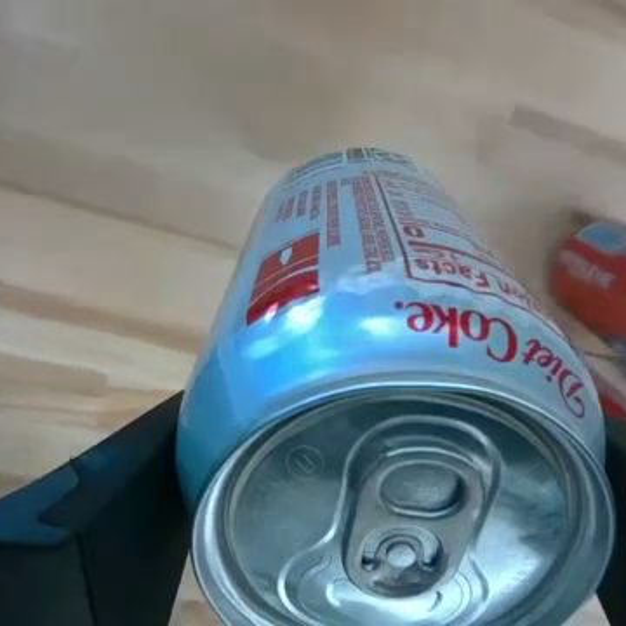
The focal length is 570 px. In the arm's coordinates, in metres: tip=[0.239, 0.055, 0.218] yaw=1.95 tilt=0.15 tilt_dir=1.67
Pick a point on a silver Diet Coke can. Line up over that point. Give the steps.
Silver Diet Coke can: at (393, 442)
Where the gripper would land: (376, 416)
Offset right in the image ≈ -0.006 m (measured parallel to the ground, though from here the point appears right of the landing spot)
Offset up in the image ≈ 0.017 m (measured parallel to the ground, though from here the point appears below the landing spot)
Image right, in the arm's axes = (cos(yaw), sin(yaw)) = (cos(1.95), sin(1.95)) = (-0.370, 0.929)
Image up, in the arm's axes = (-sin(yaw), cos(yaw)) = (-0.929, -0.370)
Move = offset right × image right + offset up × image up = -0.006 × (-0.370, 0.929) + 0.017 × (-0.929, -0.370) = (-0.014, -0.012) m
Target = tip + move = (0.239, 0.055) + (-0.014, -0.012) = (0.225, 0.043) m
Distance to move = √((-0.014)² + (-0.012)²) = 0.018 m
Lined up before the move (within 0.02 m)? 0.018 < 0.02, so yes
